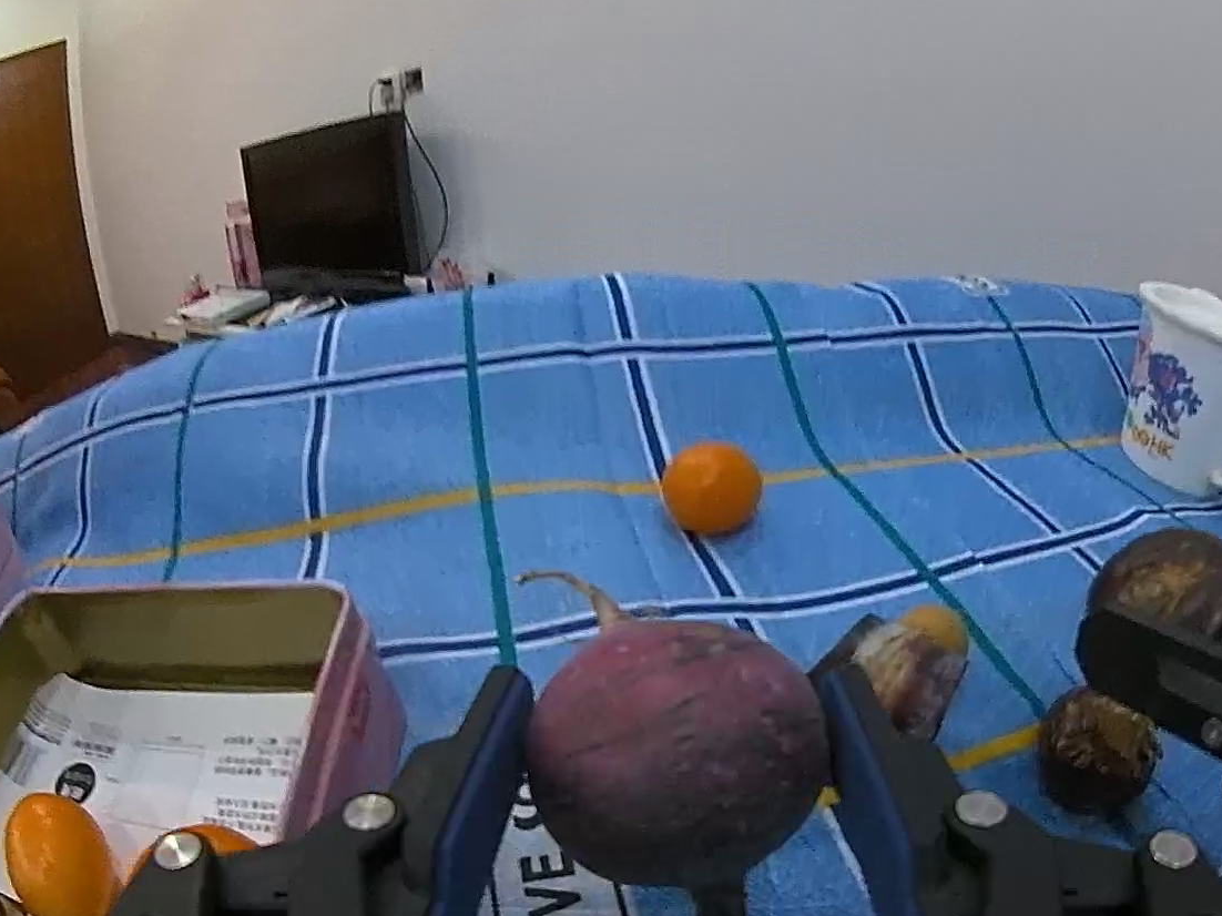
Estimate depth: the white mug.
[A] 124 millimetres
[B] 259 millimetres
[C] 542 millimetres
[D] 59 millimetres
[B] 259 millimetres
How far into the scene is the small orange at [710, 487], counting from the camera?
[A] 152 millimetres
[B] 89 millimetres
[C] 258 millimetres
[C] 258 millimetres
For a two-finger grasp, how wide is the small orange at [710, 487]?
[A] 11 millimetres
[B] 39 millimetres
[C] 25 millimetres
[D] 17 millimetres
[B] 39 millimetres
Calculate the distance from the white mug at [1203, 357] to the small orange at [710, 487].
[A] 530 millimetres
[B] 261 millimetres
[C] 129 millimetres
[B] 261 millimetres
